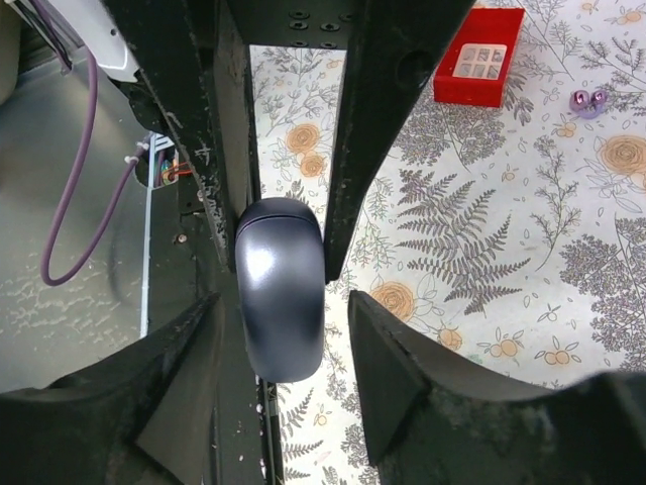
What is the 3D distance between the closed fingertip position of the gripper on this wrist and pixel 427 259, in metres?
0.274

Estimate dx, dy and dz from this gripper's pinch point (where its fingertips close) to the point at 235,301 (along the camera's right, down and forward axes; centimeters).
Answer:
(-7.5, 3.9, 28.3)

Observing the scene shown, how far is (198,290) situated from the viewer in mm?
445

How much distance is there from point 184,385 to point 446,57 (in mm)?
463

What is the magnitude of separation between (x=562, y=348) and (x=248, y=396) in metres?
0.260

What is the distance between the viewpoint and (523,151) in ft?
1.375

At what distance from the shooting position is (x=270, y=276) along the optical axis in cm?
12.4

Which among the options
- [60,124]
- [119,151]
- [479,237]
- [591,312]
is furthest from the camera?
[60,124]

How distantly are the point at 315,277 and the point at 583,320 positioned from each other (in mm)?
304

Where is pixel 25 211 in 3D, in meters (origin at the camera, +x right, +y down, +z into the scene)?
(-0.414, -0.043, 0.573)

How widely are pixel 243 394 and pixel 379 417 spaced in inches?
12.53

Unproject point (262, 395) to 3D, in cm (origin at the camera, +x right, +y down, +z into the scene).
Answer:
(-5.5, 13.8, 38.7)

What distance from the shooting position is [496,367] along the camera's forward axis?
13.83 inches

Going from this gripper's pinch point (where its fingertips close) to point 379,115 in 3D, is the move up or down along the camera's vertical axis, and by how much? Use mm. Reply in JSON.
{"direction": "up", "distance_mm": 50}

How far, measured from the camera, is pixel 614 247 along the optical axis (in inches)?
14.41

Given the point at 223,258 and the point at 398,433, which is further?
the point at 223,258

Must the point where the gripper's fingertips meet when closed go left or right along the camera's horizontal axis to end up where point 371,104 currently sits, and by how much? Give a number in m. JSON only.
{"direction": "right", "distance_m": 0.024}

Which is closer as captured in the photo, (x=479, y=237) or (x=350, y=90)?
(x=350, y=90)

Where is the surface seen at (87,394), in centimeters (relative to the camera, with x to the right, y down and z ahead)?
(-3.5, 2.2, 6.1)

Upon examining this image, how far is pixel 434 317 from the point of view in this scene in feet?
1.241

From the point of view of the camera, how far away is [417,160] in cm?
44.5

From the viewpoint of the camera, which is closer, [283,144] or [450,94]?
[450,94]

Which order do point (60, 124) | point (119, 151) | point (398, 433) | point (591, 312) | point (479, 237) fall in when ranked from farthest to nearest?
point (60, 124) > point (119, 151) > point (479, 237) > point (591, 312) > point (398, 433)

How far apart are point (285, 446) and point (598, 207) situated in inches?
12.99

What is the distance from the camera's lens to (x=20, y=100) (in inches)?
27.04

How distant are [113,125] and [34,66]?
0.279 metres

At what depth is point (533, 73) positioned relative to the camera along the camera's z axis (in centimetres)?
45.0
